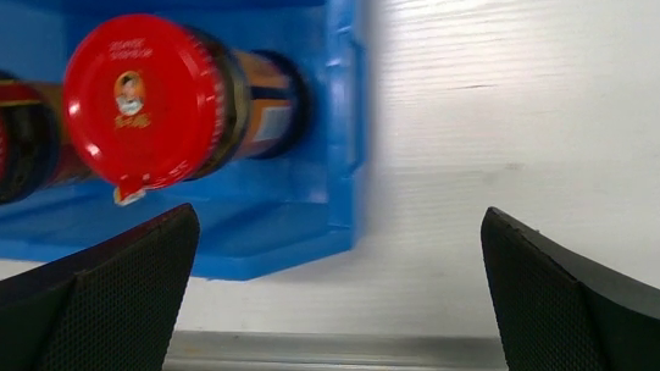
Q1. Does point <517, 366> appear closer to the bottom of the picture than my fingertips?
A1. yes

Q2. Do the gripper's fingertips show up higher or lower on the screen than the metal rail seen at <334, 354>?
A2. higher

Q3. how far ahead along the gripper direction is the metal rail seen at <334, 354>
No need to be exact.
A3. 2 centimeters

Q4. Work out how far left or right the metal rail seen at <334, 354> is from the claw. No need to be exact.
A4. 1 centimeter left

